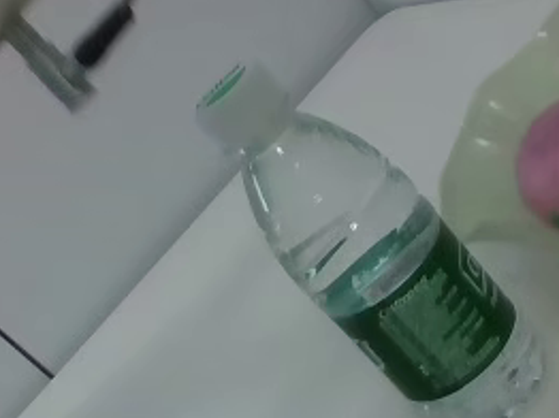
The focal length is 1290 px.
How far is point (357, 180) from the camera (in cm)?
48.8
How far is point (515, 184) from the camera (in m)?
0.591
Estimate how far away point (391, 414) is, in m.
0.600
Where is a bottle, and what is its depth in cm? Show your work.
Location: (397, 291)
Edges: (214, 88), (521, 406)
Size in pixels = √((521 − 214)² + (406 − 88)²) = 442 px
Real size ≈ 18.0 cm
Depth = focal length × real size ÷ size in pixels = 1290 × 18.0 ÷ 442 = 52.5 cm
